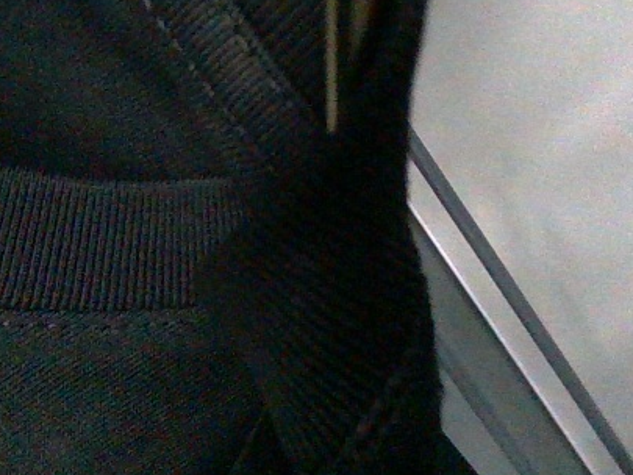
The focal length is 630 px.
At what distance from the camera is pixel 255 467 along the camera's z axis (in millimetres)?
63

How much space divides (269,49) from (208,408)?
0.053 m

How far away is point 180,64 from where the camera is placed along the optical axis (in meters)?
0.071

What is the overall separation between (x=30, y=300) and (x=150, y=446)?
0.094 ft

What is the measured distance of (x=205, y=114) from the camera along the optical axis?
7.4 cm

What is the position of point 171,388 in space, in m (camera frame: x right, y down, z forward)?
(-0.021, 0.022, 0.091)

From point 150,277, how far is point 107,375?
0.61 inches

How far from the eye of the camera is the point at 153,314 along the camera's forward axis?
0.087 m

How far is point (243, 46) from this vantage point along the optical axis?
2.65 inches

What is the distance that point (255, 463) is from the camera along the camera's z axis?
0.064 meters

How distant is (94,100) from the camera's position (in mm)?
93

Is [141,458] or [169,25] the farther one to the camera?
[141,458]

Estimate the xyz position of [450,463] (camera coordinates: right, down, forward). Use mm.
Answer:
(14, 24, 67)

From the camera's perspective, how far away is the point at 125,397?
90 mm

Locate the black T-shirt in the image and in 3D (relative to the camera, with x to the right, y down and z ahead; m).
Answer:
(77, 75), at (-0.036, -0.024, 0.091)

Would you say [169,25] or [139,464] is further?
[139,464]

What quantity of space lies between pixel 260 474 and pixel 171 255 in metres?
0.037
